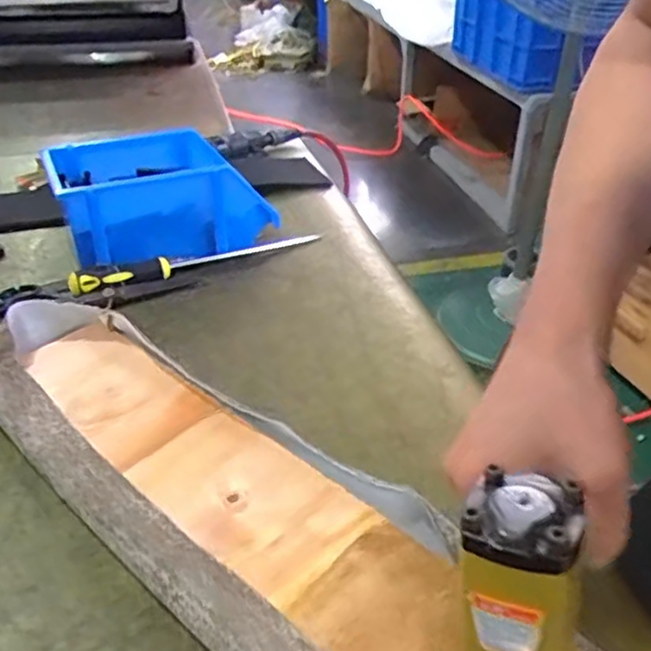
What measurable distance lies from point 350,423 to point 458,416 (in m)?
0.094

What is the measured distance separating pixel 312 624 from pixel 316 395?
0.240m

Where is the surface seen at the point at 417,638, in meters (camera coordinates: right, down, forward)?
(0.052, 0.178, 0.383)

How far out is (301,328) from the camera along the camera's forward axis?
2.268 feet

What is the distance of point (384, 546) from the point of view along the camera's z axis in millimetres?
433

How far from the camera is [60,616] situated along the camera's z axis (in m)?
0.421

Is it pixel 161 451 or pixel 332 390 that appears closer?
pixel 161 451

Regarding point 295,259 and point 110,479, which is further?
point 295,259

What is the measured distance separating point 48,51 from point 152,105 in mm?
420

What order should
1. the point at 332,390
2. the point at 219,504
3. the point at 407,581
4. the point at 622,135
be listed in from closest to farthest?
the point at 622,135 < the point at 407,581 < the point at 219,504 < the point at 332,390

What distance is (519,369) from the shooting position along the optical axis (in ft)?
1.110

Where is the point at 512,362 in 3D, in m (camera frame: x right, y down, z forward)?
(0.096, 0.019, 0.344)

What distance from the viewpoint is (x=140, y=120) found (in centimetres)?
254.8

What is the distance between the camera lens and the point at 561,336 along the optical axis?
331mm

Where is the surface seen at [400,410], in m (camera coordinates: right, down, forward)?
(0.065, 0.074, 0.588)

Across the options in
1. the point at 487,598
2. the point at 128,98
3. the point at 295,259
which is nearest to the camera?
the point at 487,598

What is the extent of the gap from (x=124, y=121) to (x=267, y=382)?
86.93 inches

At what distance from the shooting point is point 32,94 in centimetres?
255.9

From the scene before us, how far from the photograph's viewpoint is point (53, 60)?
2.584 m

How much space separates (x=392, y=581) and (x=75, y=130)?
7.284 ft

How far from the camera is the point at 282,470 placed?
0.480m

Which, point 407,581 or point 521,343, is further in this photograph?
point 407,581

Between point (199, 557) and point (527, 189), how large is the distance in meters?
2.109
